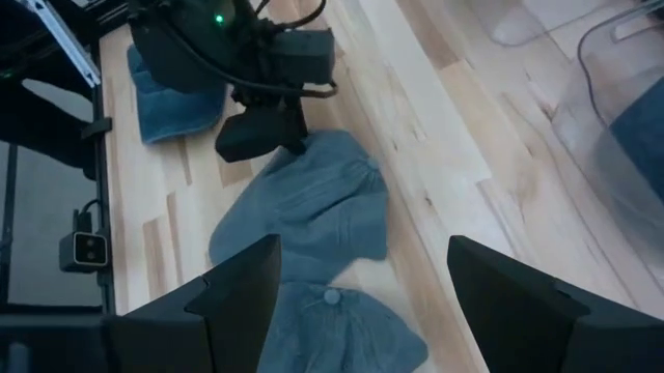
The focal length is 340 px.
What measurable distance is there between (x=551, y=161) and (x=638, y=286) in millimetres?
138

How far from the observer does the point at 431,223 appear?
1.223 ft

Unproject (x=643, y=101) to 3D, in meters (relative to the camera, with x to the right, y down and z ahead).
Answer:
(0.277, -0.079, 0.299)

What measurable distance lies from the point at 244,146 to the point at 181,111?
0.687 feet

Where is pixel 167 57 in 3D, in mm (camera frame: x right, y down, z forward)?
(-118, -94, 238)

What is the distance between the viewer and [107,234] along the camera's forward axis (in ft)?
1.554

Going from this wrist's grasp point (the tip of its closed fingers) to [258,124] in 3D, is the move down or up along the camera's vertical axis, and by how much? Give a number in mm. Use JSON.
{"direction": "up", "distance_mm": 79}

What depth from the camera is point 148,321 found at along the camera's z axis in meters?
0.043

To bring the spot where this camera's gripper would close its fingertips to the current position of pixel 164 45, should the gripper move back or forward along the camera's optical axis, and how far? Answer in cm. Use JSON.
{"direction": "forward", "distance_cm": 12.2}

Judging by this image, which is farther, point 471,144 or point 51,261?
point 51,261

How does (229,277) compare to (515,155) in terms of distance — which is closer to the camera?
(229,277)

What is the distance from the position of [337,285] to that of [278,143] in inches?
6.85

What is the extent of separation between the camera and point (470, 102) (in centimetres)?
39.9

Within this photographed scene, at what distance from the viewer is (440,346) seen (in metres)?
0.336

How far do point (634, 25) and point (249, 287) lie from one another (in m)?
0.507

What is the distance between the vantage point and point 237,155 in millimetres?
321

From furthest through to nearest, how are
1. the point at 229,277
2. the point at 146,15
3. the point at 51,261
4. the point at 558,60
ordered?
the point at 51,261, the point at 558,60, the point at 146,15, the point at 229,277

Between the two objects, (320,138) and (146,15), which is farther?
(320,138)

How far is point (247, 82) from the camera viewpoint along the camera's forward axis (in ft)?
0.951

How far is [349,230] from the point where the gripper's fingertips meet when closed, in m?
0.256

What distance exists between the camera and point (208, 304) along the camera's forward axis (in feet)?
0.206

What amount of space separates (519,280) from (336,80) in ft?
1.374

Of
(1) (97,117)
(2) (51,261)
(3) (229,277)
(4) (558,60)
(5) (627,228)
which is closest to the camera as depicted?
(3) (229,277)

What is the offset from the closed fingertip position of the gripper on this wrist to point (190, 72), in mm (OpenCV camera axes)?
(-115, -105, 138)

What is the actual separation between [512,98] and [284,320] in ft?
1.158

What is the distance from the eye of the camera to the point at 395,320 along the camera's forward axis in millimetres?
331

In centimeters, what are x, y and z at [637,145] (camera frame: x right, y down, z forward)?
(26.1, -3.8, 28.7)
